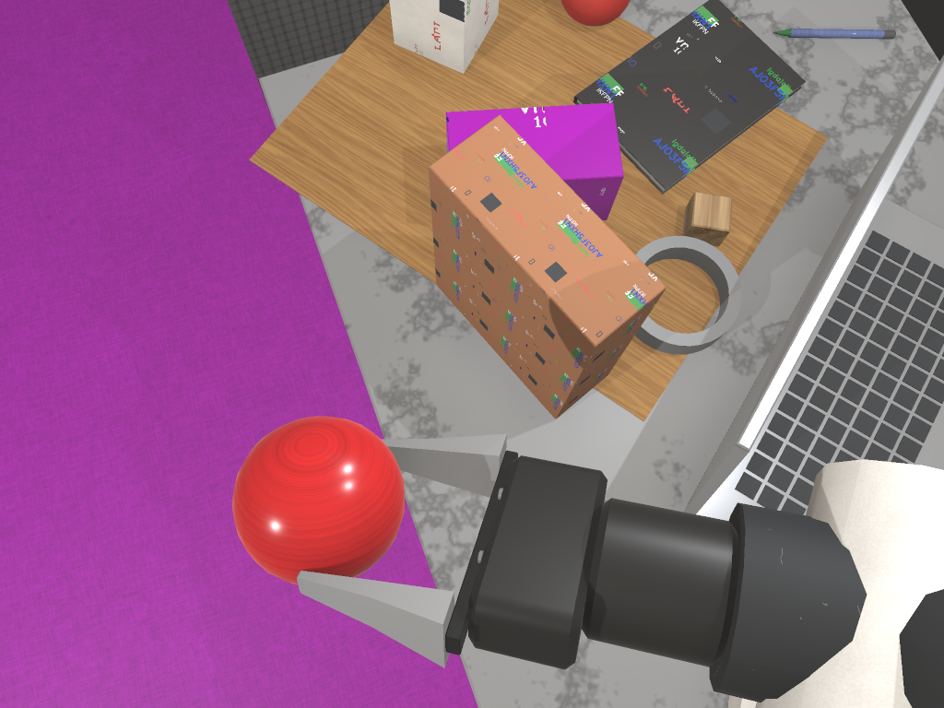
Operator: distance from the pen at (838,33) to the box at (534,266) in centimetres? No need to be exact.
Robot: The distance is about 49cm.
Operator: Measured from the camera, is the box at (534,266) farther than the pen at (838,33)? Answer yes or no.
Robot: no
Operator: Please determine whether the spot at (892,470) is closer to the camera than the spot at (658,313). Answer yes or no.
Robot: yes
Operator: How far back from the lens is the block at (708,218) in centimetres? No need to be exact.
Robot: About 68cm.
